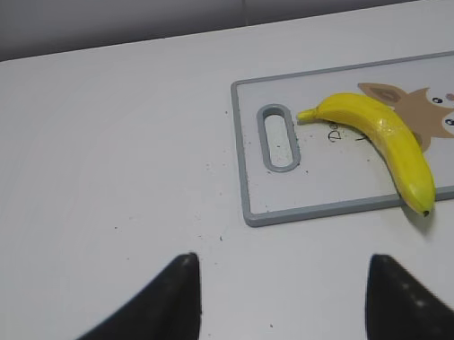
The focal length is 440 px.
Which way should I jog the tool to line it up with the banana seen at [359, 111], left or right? Right.
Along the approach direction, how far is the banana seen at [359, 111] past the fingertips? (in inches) About 14.6 in.
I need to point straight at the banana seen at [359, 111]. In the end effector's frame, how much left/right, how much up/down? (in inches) 3.4 in to the right, then 1.4 in down.
